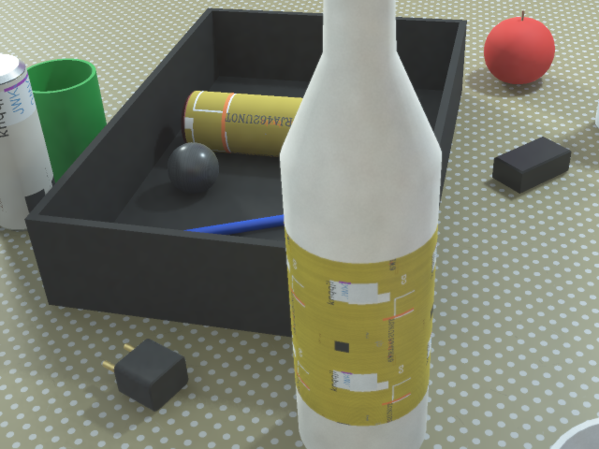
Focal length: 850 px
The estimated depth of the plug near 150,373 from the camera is 51.6 cm.
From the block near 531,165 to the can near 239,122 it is 24.6 cm.
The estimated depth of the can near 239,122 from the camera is 73.1 cm.
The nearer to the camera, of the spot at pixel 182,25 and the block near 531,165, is the block near 531,165.
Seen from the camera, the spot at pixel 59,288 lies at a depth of 60.0 cm.
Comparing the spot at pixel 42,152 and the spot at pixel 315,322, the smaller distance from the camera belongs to the spot at pixel 315,322.
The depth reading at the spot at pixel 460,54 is 77.0 cm.
